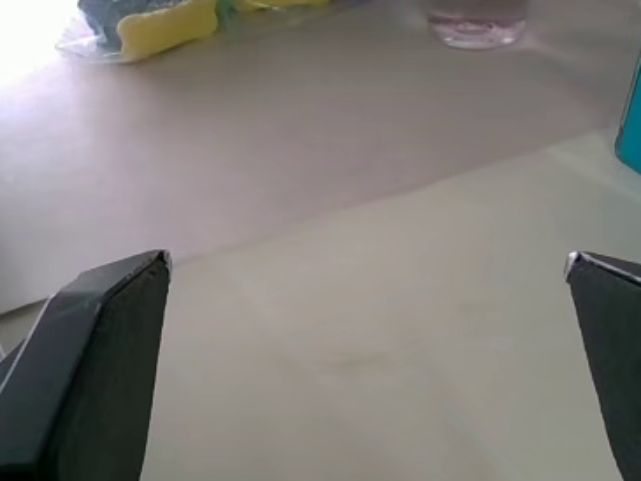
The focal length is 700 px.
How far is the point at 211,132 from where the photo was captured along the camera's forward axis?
14.70 inches

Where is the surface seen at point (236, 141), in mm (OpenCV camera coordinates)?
(-45, -53, 366)

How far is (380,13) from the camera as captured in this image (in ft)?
1.483

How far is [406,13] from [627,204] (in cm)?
21.4

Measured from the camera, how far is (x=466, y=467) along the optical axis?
0.708 feet

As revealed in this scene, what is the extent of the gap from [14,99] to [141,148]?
0.340 ft

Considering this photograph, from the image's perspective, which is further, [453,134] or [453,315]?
[453,134]

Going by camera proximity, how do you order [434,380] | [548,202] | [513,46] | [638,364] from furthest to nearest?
[513,46]
[548,202]
[434,380]
[638,364]

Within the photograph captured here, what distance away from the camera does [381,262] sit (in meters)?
0.288

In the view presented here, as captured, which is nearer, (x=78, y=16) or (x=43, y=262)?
(x=43, y=262)

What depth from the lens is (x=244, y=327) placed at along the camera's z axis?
0.884 feet

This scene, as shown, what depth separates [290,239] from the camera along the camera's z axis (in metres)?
0.304

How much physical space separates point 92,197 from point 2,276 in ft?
0.200

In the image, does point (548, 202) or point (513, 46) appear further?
point (513, 46)

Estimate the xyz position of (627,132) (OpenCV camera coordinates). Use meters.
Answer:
(0.138, -0.049, 0.309)

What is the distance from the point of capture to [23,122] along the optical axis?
1.286 feet

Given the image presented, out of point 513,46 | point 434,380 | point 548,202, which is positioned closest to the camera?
point 434,380

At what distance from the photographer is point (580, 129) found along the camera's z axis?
33.8 cm

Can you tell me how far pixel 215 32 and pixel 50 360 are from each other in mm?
417

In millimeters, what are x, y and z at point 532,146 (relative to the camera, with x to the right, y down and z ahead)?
(102, -45, 333)

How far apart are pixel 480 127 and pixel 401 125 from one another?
40 mm

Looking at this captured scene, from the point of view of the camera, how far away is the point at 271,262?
29.5 cm

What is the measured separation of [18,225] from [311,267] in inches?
5.67
